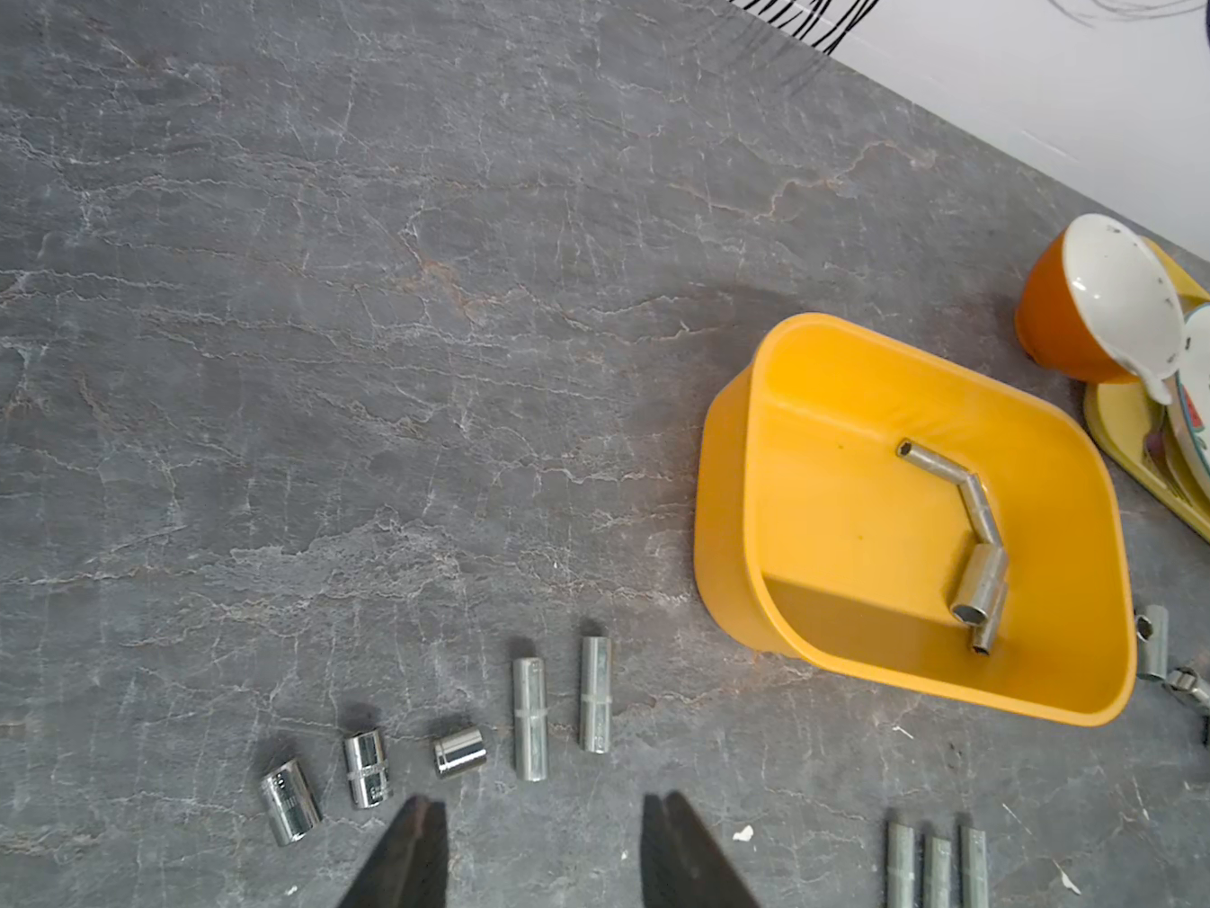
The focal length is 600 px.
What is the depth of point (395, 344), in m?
0.301
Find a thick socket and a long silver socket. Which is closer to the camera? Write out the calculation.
Thick socket: at (292, 814), depth ≈ 23.2 cm
Long silver socket: at (598, 653), depth ≈ 28.3 cm
Depths: 23.2 < 28.3
Closer to the camera: thick socket
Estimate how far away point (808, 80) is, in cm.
45.4
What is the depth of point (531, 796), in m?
0.270
